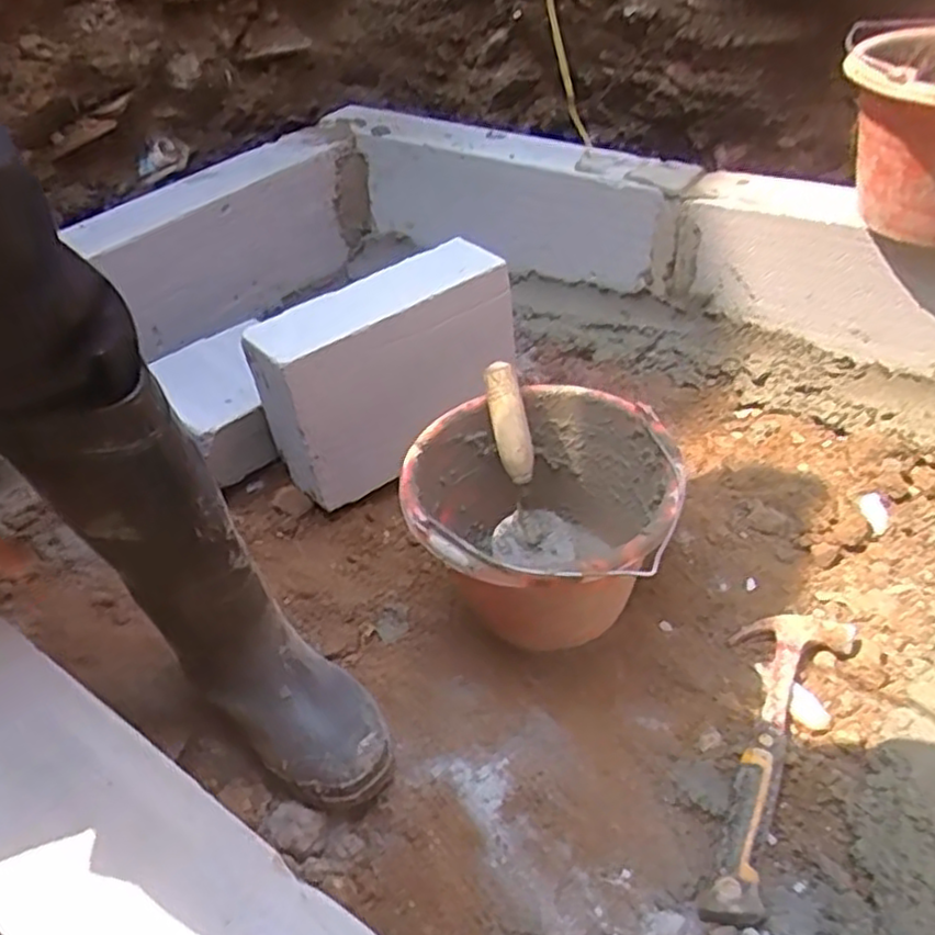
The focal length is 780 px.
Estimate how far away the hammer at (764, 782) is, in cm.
64.1
